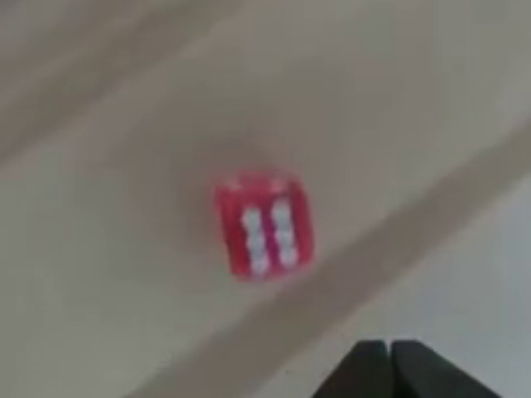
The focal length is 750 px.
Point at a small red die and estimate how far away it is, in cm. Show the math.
Pixel: (265, 230)
Edges: (220, 234), (308, 213)
Size in the image = sqrt((308 - 220)**2 + (234 - 213)**2) = 90 px
Real size ~ 1.4 cm
Distance = focal length * real size / size in the image = 750 * 1.4 / 90 = 11.7 cm
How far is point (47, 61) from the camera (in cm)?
11.1
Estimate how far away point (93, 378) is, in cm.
12.9
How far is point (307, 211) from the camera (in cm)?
11.6
